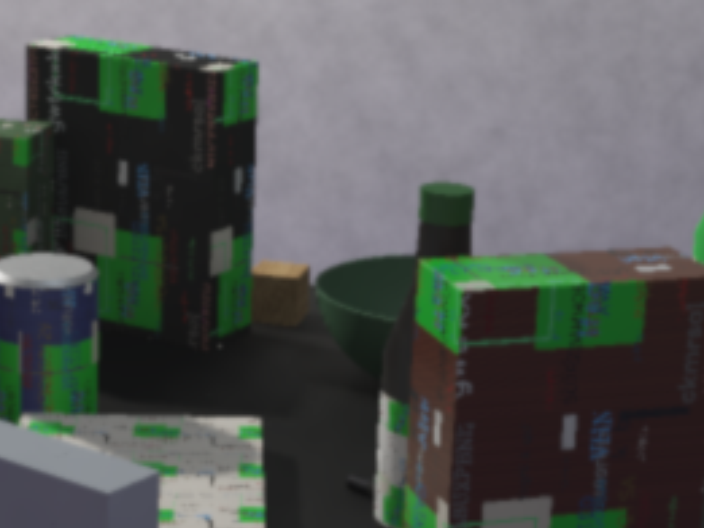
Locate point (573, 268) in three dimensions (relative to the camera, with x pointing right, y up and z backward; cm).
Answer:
(11.5, -0.2, -99.8)

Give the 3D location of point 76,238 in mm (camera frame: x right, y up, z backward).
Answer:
(-218, 20, -1527)

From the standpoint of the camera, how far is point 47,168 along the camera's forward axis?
59.36 inches

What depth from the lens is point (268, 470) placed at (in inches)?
49.49

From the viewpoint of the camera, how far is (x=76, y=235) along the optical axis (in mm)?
1527

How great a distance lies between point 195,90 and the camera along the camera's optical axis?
144.3 centimetres

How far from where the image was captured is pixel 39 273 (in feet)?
4.207

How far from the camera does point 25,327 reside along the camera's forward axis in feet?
4.174

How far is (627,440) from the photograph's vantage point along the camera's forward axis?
1.003 m

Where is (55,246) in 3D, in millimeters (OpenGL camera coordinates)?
(-237, 14, -1540)

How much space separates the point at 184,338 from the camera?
1.496 meters

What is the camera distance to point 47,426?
1261 mm
